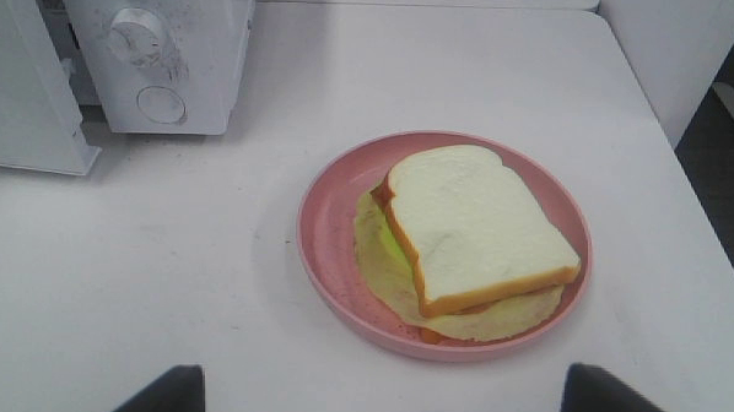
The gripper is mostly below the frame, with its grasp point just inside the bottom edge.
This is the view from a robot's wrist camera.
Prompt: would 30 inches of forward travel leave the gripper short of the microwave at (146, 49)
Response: nope

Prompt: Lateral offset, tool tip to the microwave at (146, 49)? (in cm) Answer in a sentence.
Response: With respect to the gripper tips, the lateral displacement of the microwave at (146, 49) is 15.7 centimeters to the left.

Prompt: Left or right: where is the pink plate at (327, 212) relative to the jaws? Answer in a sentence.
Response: In this image, the pink plate at (327, 212) sits on the gripper's left.

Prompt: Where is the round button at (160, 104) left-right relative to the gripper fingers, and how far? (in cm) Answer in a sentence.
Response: Taken left-right from the claw, the round button at (160, 104) is located 16.8 centimeters to the left.

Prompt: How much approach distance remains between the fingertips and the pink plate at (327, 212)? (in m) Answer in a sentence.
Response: Measured along the approach axis, the fingertips are short of the pink plate at (327, 212) by 0.347 meters.

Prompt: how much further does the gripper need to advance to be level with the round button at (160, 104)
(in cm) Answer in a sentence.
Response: Moving straight along its axis, the tool tip reaches the level of the round button at (160, 104) after 39.3 centimeters.

